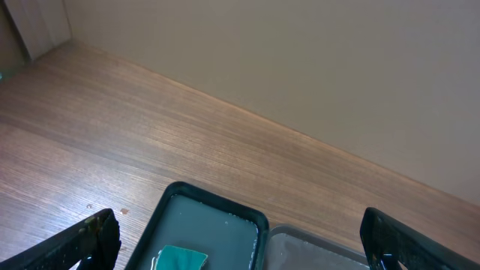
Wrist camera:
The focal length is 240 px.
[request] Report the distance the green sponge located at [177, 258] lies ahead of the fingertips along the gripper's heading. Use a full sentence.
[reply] Ignoring sideways offset, the green sponge located at [177, 258] is ahead of the fingertips along the gripper's axis by 16.7 centimetres.
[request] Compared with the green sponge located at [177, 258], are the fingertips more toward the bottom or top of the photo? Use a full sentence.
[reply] The fingertips are nearer the top of the photo than the green sponge located at [177, 258].
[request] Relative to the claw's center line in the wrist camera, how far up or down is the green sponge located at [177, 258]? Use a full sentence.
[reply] From the hand camera's perspective, the green sponge located at [177, 258] is offset from the gripper centerline by 24.4 centimetres down.
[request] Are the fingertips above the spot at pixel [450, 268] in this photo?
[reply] Yes.
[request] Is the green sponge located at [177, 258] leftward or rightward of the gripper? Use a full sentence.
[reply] In the photo, the green sponge located at [177, 258] is found to the left of the gripper.
